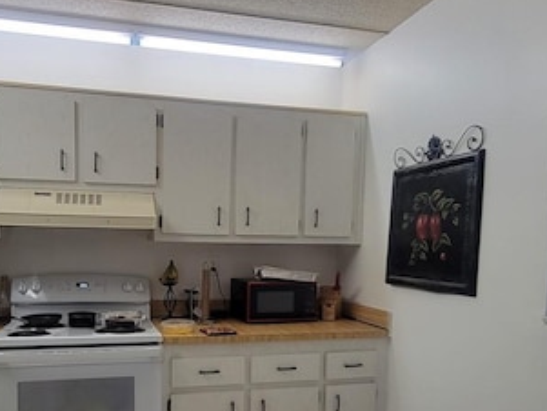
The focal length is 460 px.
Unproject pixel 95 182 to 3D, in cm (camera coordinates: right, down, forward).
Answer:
(-100, -12, 249)

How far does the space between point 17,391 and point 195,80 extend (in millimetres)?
2145

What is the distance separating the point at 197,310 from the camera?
2854 millimetres

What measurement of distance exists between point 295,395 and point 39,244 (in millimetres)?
1769

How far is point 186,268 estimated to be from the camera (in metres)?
2.96

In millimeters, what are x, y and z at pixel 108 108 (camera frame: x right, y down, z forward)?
(-928, -520, 2549)

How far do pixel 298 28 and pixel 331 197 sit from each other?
0.99 meters

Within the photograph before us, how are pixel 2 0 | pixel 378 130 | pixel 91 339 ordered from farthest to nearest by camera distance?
pixel 378 130 > pixel 2 0 > pixel 91 339

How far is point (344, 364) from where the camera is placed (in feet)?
8.49

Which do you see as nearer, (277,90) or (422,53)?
(422,53)

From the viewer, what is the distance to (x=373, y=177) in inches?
118

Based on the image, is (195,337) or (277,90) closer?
(195,337)

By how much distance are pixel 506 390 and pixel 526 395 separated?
0.30 feet

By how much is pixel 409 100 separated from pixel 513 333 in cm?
134

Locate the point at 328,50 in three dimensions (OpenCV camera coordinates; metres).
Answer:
(0.30, -0.94, 3.19)

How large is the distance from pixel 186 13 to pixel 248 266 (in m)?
1.55

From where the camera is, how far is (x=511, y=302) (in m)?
1.98

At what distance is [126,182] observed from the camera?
2553 mm

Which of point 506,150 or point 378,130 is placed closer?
point 506,150

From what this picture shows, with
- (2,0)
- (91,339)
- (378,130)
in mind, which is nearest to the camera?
(91,339)

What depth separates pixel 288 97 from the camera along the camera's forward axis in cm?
337

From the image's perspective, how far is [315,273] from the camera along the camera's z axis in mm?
3171

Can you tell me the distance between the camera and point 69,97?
2.48m
